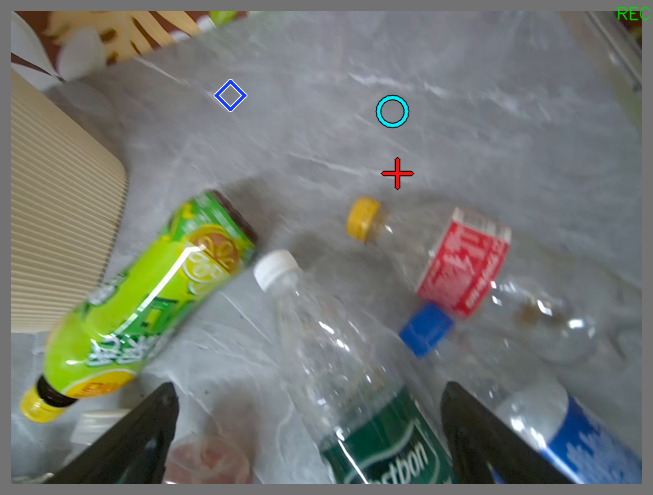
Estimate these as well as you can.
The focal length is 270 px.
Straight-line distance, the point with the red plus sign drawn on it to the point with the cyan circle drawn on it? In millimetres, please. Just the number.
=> 66
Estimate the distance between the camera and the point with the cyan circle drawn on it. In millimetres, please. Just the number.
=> 267
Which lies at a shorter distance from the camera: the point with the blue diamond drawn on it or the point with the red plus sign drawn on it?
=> point with the red plus sign drawn on it
